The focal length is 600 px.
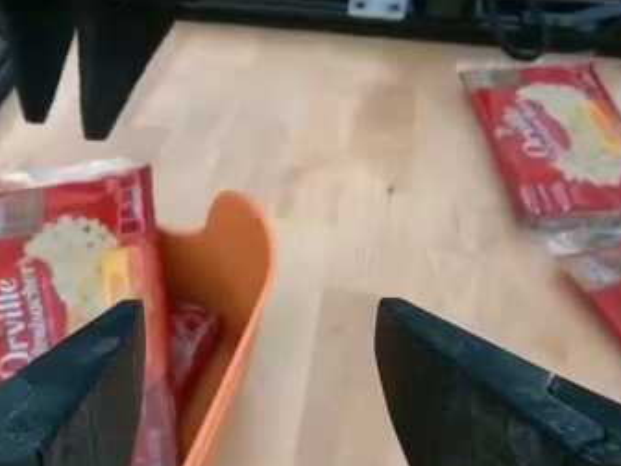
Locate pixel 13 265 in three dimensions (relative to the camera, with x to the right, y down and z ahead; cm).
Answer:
(-15.4, 1.7, 29.1)

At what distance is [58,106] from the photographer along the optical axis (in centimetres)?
49.0

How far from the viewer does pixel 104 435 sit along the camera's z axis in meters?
0.07

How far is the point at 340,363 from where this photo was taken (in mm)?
355

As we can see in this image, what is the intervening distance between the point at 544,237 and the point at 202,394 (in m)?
0.25

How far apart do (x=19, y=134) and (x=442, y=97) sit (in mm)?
351

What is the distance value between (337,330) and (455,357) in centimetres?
28.8

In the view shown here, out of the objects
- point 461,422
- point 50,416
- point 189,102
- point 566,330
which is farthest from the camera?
point 189,102

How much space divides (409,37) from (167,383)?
16.12 inches

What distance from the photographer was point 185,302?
0.34 m

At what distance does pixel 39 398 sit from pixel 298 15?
0.55m

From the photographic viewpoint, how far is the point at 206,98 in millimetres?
503

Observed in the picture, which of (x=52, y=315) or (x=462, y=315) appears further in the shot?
(x=462, y=315)

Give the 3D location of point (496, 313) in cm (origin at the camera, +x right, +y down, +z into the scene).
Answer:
(11.0, 4.9, 38.4)

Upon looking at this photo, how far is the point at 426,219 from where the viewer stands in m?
0.43

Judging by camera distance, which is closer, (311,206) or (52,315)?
(52,315)

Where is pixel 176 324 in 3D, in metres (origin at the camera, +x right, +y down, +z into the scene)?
(-0.074, 0.050, 0.323)

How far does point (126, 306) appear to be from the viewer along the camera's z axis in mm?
101

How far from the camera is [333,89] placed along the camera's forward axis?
51.6 cm

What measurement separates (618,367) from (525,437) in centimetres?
33.6

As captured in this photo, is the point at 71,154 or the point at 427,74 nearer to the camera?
the point at 71,154

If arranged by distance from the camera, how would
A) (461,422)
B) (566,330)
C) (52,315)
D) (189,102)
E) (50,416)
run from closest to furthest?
1. (50,416)
2. (461,422)
3. (52,315)
4. (566,330)
5. (189,102)

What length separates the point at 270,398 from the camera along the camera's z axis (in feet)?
1.11
